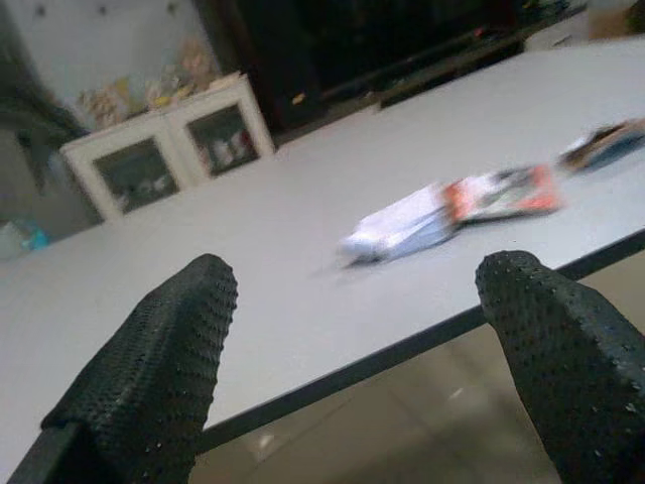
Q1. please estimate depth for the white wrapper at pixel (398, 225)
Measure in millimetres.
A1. 328 mm.

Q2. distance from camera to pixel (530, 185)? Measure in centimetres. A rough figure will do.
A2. 34 cm.

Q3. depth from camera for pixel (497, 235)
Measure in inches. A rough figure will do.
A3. 12 in.

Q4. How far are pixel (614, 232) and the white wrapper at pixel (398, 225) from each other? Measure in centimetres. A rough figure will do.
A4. 15 cm.

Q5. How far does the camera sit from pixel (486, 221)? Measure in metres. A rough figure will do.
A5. 0.33 m.

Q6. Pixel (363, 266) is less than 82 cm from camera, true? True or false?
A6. True.

